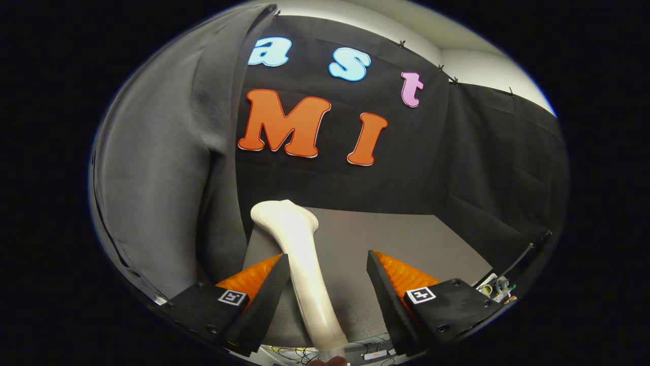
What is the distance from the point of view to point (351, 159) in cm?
85.5

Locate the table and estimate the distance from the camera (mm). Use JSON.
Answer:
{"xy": [405, 239], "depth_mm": 328}

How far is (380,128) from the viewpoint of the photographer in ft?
2.644

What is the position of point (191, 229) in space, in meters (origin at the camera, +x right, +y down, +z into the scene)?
(-0.099, 0.033, 0.086)

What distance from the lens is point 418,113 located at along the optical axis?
31.80 inches

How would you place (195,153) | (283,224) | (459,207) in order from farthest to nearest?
(459,207), (283,224), (195,153)

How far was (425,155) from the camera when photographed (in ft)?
3.163

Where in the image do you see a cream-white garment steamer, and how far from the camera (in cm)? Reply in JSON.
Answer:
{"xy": [299, 254], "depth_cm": 17.5}

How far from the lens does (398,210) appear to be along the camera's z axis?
111.8cm

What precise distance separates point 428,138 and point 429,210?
0.610 meters

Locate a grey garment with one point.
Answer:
(167, 167)

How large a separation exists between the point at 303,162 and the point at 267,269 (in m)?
0.727

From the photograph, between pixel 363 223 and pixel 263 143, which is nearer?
pixel 363 223

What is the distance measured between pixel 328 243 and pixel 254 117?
0.678 meters

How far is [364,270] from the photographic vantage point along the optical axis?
0.748 ft

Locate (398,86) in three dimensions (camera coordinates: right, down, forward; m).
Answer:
(0.395, -0.665, 0.702)

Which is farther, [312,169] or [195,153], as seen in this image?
[312,169]

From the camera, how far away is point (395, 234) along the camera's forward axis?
0.345 meters

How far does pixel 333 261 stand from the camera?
23.8cm

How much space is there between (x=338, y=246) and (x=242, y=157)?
2.177 ft
